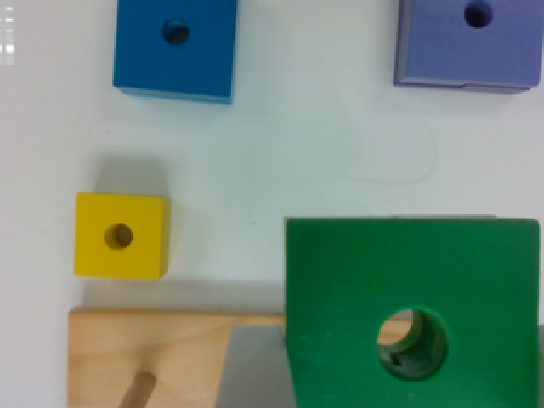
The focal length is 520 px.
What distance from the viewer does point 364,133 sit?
331 mm

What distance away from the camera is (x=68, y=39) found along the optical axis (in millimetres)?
326

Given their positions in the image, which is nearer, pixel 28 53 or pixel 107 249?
pixel 107 249

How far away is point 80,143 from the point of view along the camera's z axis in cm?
32.8

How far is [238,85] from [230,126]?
2.6cm

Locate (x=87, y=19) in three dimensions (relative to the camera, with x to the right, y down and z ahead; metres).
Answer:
(-0.115, -0.114, 0.325)

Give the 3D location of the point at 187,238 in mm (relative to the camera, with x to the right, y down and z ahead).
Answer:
(-55, 23, 332)

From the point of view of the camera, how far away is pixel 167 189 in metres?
0.330

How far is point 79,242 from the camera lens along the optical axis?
0.303m

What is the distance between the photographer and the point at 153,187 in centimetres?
33.0

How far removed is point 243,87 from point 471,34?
138 mm

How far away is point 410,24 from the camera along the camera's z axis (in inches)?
12.05

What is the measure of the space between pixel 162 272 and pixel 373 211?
0.137 m

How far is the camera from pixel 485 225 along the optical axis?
0.362 ft

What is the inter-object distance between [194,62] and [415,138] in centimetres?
14.5

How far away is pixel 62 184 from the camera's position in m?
0.329

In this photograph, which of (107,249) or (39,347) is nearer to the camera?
(107,249)

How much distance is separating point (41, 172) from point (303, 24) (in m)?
0.188

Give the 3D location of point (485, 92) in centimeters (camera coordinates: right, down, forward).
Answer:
(13.3, -7.0, 33.1)

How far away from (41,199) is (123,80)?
9.5 centimetres
